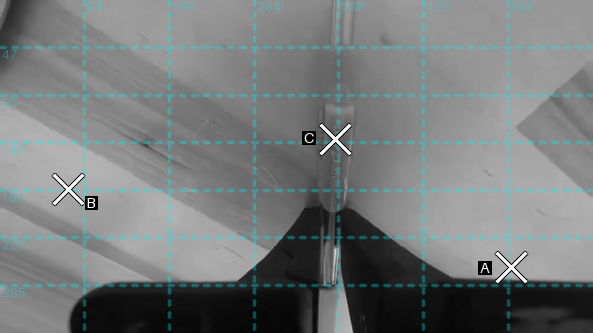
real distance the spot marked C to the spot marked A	96 millimeters
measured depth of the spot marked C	93 millimeters
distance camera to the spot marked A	123 millimeters
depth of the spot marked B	109 millimeters
